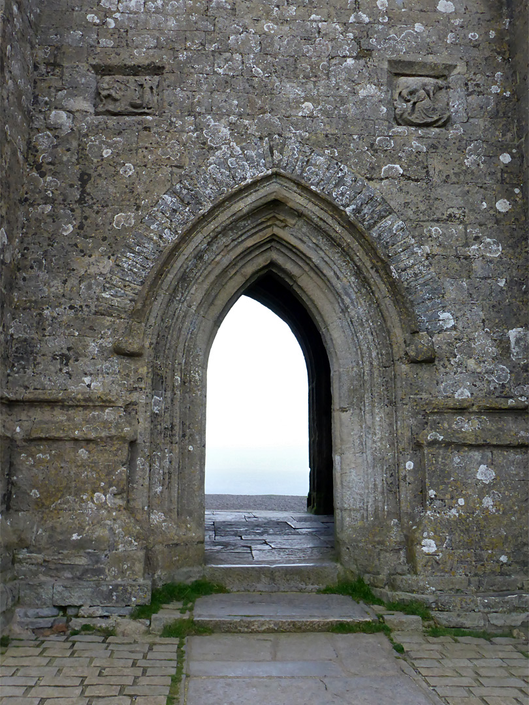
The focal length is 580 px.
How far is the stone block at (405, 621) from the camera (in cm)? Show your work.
Endpoints: (383, 620), (422, 621)
Real span ≈ 26.5 cm
Span in pixels = sqrt((422 - 383)^2 + (621 - 620)^2) = 39 px
Distance = focal length * real span / span in pixels = 580 * 26.5 / 39 = 394.1 cm
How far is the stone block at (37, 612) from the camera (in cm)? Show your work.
Endpoints: (15, 613), (58, 611)
Real span ≈ 29.2 cm
Span in pixels = sqrt((58 - 15)^2 + (613 - 611)^2) = 43 px
Distance = focal length * real span / span in pixels = 580 * 29.2 / 43 = 393.9 cm
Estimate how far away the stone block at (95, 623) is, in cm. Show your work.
Endpoints: (69, 623), (115, 623)
Real span ≈ 31.1 cm
Span in pixels = 115 - 69 = 46 px
Distance = focal length * real span / span in pixels = 580 * 31.1 / 46 = 392.1 cm
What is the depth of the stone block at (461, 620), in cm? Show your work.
Endpoints: (434, 620), (484, 620)
Real span ≈ 35.7 cm
Span in pixels = 484 - 434 = 50 px
Distance = focal length * real span / span in pixels = 580 * 35.7 / 50 = 414.1 cm
